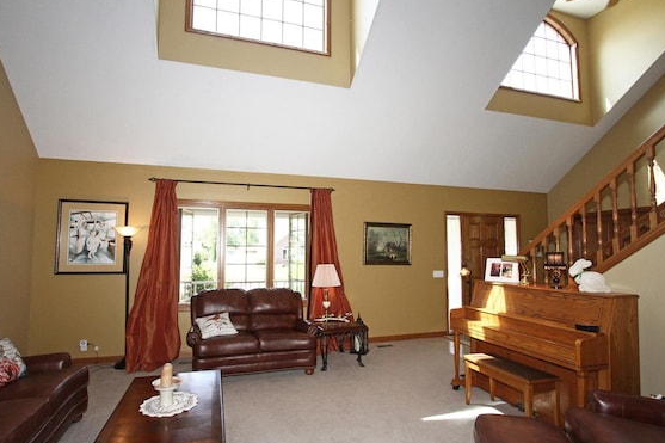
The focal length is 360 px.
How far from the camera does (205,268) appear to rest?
5011mm

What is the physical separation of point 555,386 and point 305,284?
3.34 m

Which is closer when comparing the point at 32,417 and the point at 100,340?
the point at 32,417

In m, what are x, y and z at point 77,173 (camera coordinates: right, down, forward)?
(-3.28, -0.61, 4.50)

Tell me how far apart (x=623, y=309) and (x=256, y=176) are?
14.1ft

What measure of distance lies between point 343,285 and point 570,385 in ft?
10.1

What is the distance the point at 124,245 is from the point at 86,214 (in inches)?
25.1

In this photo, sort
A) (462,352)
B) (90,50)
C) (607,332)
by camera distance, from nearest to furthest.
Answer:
(607,332), (90,50), (462,352)

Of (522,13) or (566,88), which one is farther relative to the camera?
(566,88)

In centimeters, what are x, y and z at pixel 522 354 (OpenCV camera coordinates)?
(174, 122, 339)

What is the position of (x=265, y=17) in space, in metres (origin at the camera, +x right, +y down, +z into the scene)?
(-0.82, -2.46, 4.37)

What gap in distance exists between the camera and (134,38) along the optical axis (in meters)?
3.53

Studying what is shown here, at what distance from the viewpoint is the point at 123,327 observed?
15.0 feet

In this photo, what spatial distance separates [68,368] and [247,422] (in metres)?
1.55

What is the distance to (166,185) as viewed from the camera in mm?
4694

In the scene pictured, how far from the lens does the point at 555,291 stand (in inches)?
124

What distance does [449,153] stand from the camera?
566 centimetres

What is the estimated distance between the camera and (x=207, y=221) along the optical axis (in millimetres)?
5033

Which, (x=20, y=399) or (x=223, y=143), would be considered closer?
(x=20, y=399)

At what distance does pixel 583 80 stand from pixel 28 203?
26.1 feet

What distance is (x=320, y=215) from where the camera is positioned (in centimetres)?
540

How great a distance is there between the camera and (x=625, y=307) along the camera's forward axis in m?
2.80

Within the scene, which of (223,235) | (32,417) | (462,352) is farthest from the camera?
(223,235)
